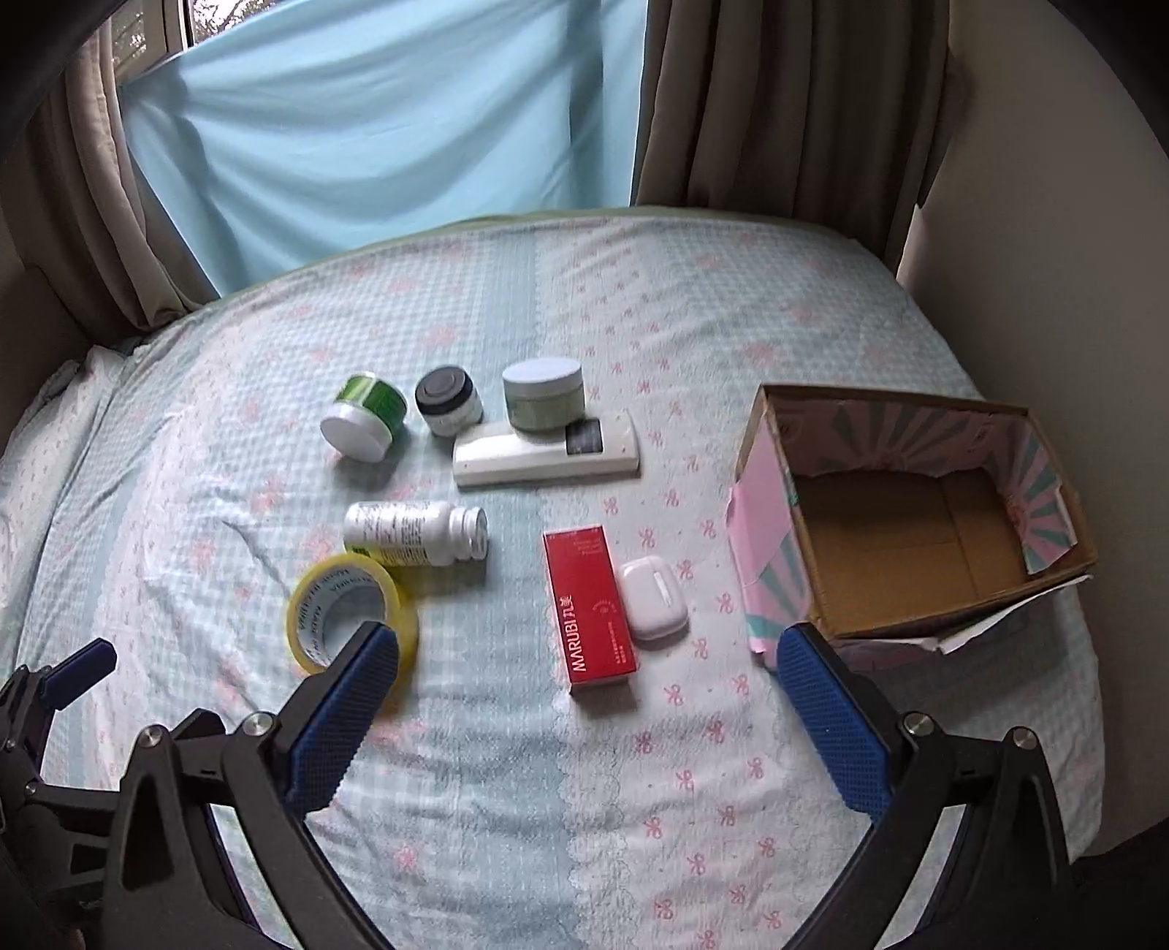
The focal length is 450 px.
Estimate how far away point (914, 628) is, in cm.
18.8
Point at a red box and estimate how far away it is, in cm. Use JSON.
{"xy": [590, 614], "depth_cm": 27.1}
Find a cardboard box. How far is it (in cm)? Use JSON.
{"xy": [890, 516], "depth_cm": 32.3}
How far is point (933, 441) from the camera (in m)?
0.299
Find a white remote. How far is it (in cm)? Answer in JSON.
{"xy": [493, 453], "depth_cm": 36.4}
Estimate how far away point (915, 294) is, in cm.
66.7
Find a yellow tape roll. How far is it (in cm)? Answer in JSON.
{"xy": [343, 588], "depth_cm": 30.9}
